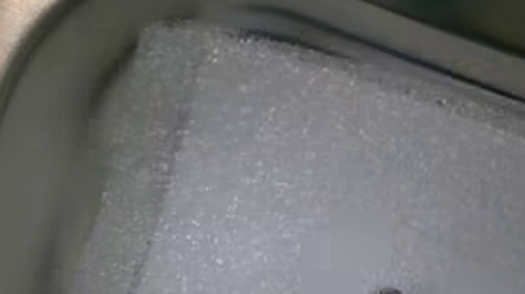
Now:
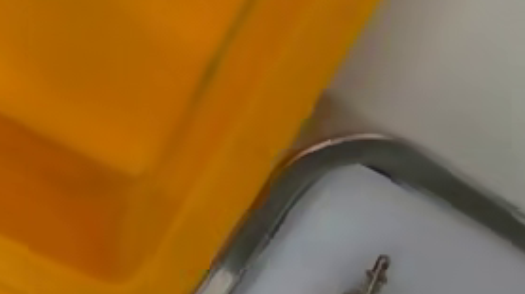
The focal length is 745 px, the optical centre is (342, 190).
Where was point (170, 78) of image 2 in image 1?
out of view
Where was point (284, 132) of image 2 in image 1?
out of view
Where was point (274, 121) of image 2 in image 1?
out of view
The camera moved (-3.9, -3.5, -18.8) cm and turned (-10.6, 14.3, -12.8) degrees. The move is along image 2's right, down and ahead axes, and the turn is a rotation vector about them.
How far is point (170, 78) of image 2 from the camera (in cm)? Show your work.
Same point in image 1: out of view, so can't triangulate
Estimated depth ≈ 26.3 cm
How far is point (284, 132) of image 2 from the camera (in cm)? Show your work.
Same point in image 1: out of view, so can't triangulate
Estimated depth ≈ 20.8 cm
